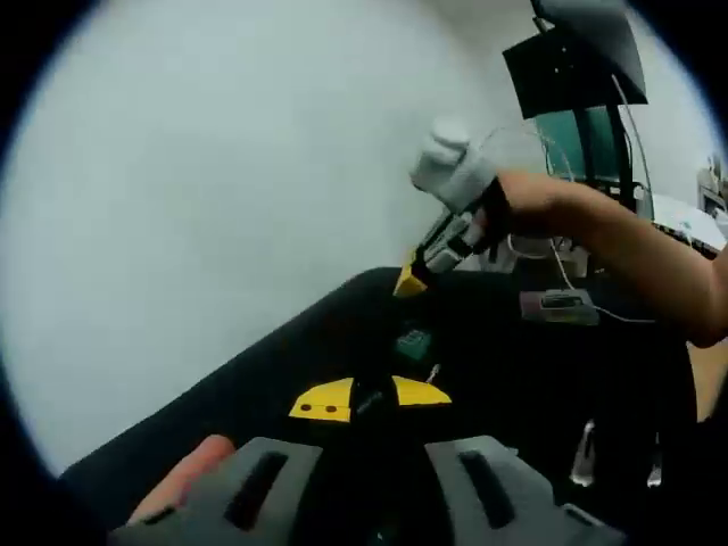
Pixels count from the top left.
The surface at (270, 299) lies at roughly 46 cm from the camera.
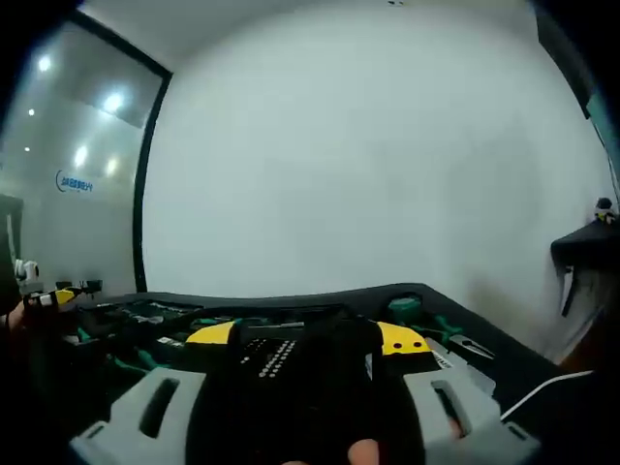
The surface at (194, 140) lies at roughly 78 cm from the camera.
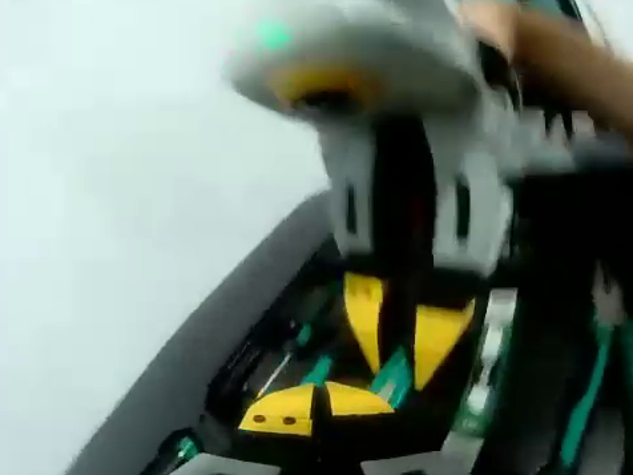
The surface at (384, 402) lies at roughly 8 cm from the camera.
